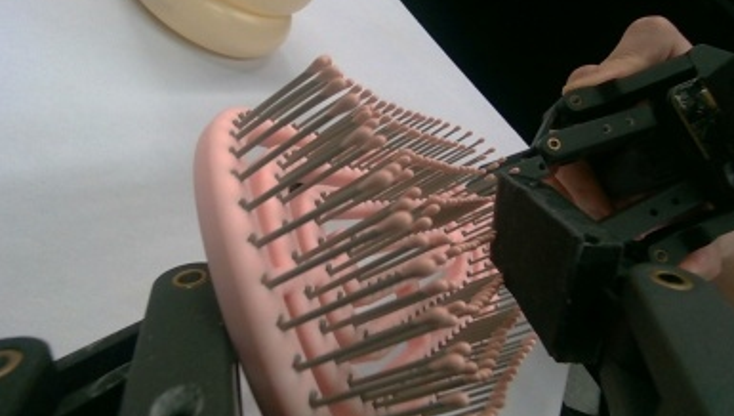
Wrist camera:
| farther from viewpoint point x=710, y=88 vs point x=71, y=321 | point x=710, y=88 |
| farther one between point x=679, y=41 and point x=191, y=63 | point x=191, y=63 |
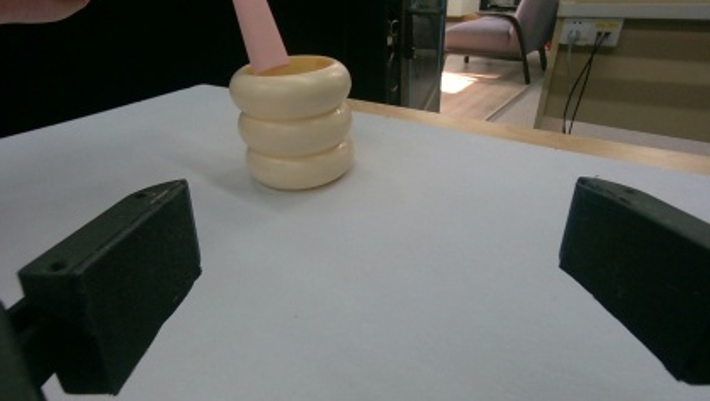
| farther from viewpoint point x=56, y=102 vs point x=668, y=39 | point x=668, y=39 |
| farther one between point x=510, y=36 and point x=411, y=39 | point x=510, y=36 |
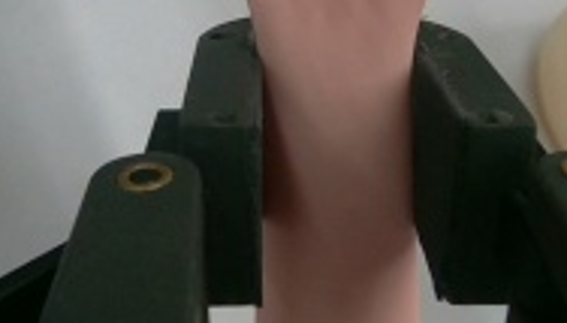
| farther from viewpoint point x=294, y=101 vs point x=556, y=233 | point x=294, y=101 |
| farther one between point x=28, y=170 and point x=239, y=179 | point x=28, y=170 |
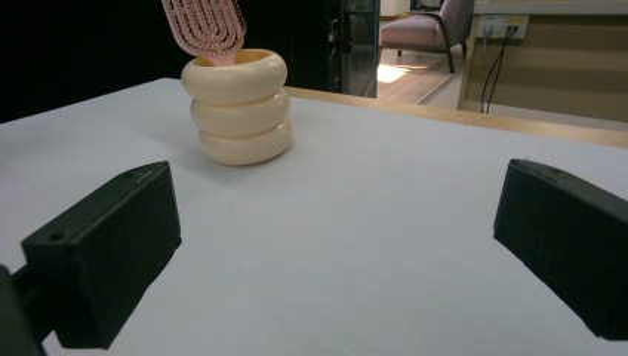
| farther from viewpoint point x=239, y=242 vs point x=319, y=51 | point x=319, y=51 |
| farther one between point x=397, y=134 and point x=520, y=319 | point x=397, y=134 |
